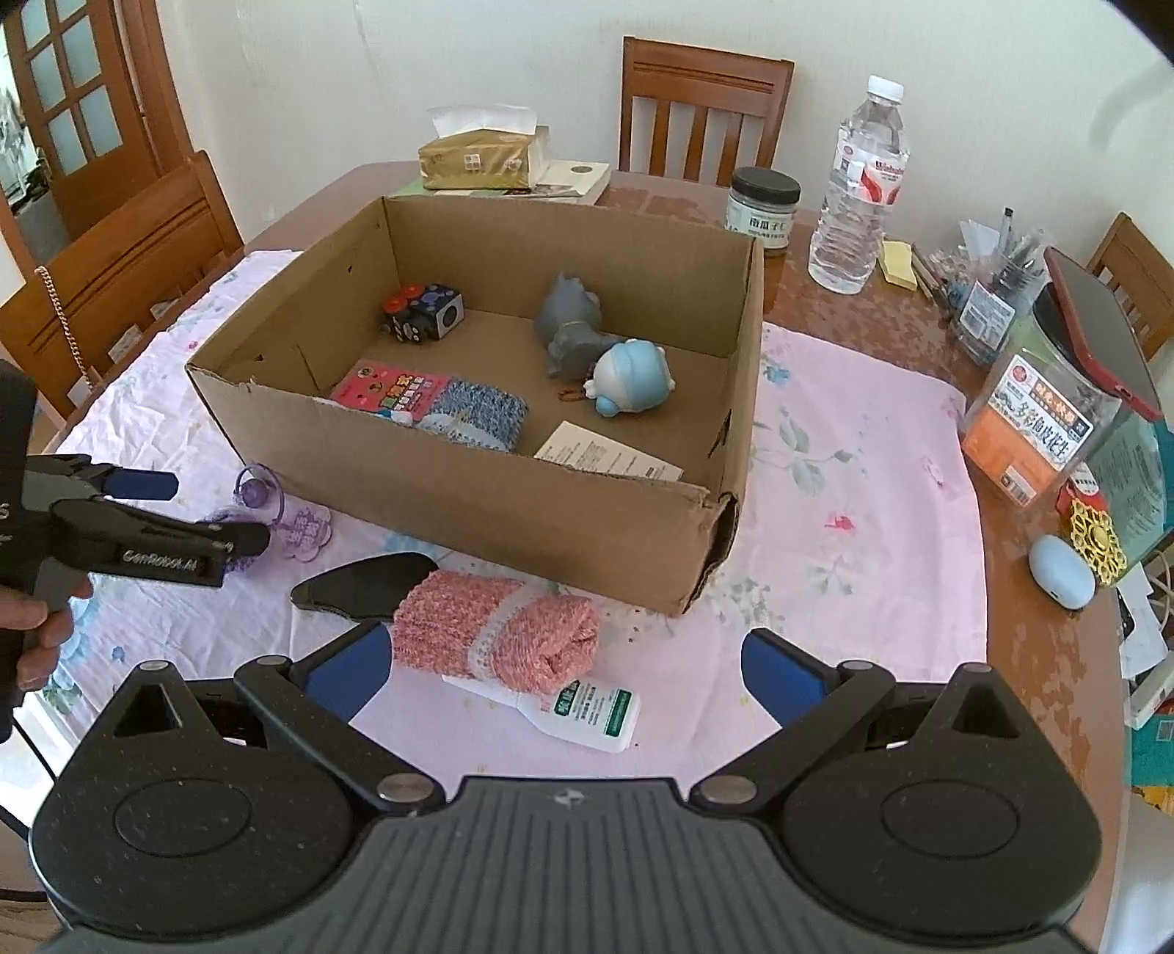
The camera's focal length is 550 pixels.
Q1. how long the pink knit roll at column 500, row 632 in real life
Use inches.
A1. 3.5

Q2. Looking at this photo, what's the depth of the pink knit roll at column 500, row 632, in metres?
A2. 0.215

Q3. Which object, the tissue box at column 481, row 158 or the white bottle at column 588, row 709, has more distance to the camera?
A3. tissue box

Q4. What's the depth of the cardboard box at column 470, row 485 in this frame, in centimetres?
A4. 22.4

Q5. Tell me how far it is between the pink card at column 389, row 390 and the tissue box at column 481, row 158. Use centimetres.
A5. 33.4

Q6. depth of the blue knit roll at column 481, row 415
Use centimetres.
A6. 30.3

